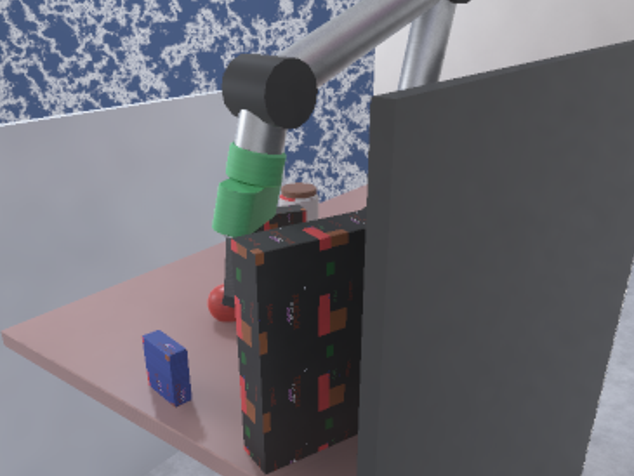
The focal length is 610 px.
What is the distance between the camera and point x=217, y=421?
765 millimeters

For this image, determine the depth of point x=245, y=421.
689 millimeters

Next, the distance between point x=311, y=193 and the box seen at x=299, y=336.
720 millimeters

